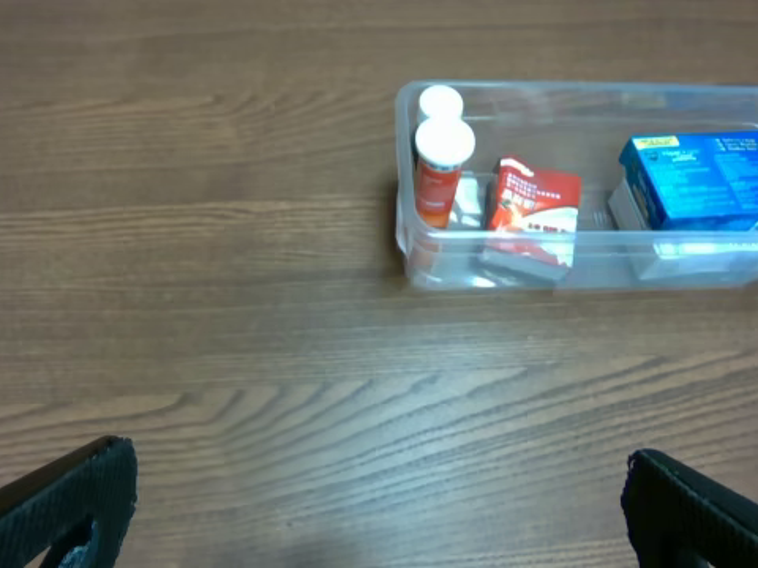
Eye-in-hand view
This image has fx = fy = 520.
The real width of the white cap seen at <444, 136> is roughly 1.3 inches.
